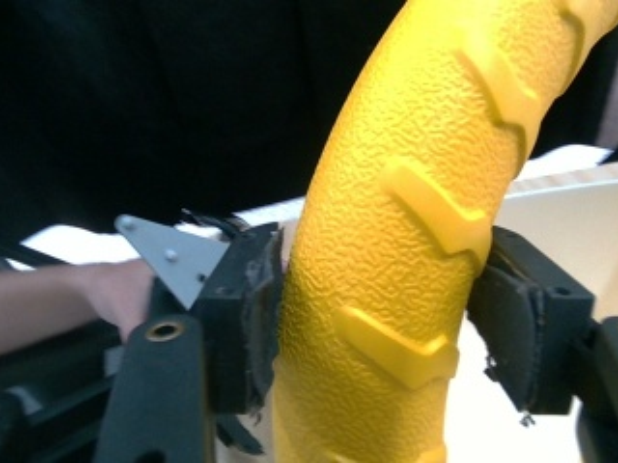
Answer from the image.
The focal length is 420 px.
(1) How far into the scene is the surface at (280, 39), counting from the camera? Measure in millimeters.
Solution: About 1087 mm.
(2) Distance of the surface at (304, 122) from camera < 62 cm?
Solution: No.
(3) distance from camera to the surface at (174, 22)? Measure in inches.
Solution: It's 40.3 in away.
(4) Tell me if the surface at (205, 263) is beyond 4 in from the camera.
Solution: Yes.
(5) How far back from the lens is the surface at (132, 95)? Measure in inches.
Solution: The camera is 44.3 in from the surface at (132, 95).
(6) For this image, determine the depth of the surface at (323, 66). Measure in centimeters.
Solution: The surface at (323, 66) sits about 114.9 cm away.
